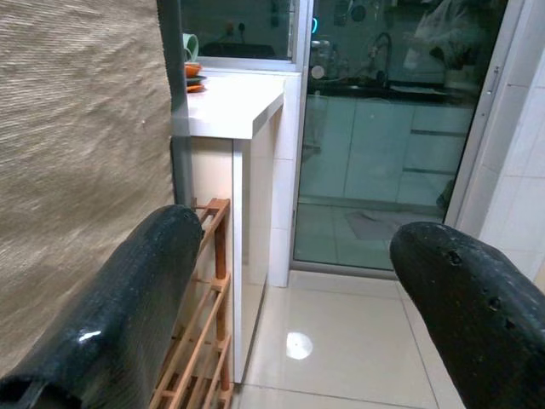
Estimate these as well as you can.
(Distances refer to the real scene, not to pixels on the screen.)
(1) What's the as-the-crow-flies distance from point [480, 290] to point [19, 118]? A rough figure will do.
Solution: 24cm.
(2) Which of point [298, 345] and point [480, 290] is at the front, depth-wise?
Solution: Point [480, 290].
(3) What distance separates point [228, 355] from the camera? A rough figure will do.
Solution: 80cm.
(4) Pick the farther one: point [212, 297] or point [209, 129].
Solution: Point [212, 297].
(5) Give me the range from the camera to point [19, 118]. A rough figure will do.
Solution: 20cm.
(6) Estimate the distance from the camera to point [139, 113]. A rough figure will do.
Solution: 33cm.
